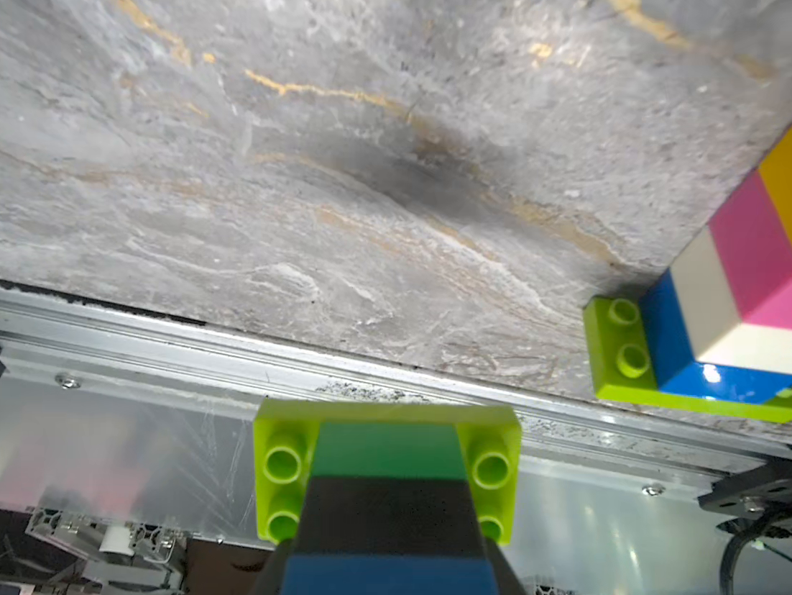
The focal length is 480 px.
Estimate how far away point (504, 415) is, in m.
0.108
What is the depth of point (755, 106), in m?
0.109
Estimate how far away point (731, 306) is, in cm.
12.6
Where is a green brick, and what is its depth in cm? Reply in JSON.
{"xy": [361, 450], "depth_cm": 9.6}
